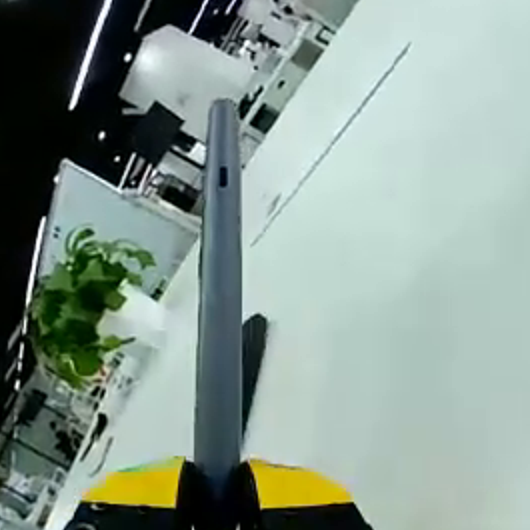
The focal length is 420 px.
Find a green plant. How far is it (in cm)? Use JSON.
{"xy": [79, 293], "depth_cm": 79.3}
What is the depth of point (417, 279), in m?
0.158
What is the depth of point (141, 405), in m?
0.655
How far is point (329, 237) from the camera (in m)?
0.279
